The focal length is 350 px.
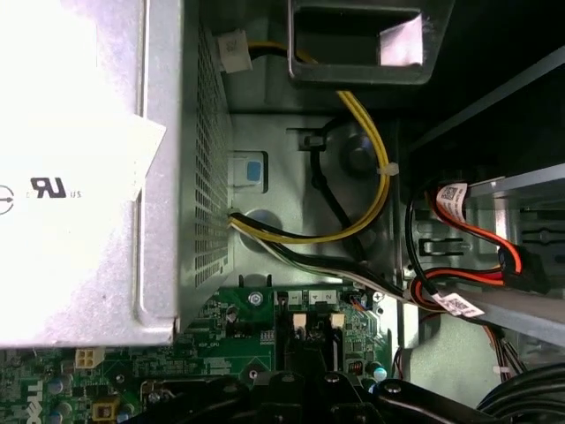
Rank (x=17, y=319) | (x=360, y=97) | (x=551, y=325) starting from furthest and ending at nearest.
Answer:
1. (x=360, y=97)
2. (x=551, y=325)
3. (x=17, y=319)

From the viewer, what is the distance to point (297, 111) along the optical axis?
22.2cm

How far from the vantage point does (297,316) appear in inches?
7.53

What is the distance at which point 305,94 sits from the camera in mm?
190

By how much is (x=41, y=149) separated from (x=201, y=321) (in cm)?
15.7

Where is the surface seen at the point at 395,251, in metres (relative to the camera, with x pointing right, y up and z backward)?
(0.073, -0.022, -0.224)

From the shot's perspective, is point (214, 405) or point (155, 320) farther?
point (214, 405)

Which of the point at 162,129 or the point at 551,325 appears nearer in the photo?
the point at 162,129

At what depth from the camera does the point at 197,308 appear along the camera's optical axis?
8.4 cm

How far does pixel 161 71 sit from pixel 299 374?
10.1 centimetres

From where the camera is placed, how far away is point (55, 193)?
2.54 inches

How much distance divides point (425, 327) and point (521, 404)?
74 millimetres

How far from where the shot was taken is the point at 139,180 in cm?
6.6

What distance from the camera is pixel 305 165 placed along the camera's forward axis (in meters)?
0.23

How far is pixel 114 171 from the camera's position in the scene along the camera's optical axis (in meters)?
0.07

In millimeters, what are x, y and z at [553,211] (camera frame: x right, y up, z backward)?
(179, 4, -227)

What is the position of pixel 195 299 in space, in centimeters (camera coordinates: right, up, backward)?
(-2.0, -2.0, -8.3)

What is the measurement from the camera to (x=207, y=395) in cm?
9.7

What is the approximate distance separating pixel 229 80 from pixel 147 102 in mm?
114

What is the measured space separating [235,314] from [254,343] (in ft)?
0.07

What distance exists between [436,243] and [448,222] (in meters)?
0.06

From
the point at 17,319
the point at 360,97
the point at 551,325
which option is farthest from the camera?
the point at 360,97

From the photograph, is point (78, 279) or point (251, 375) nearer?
point (78, 279)
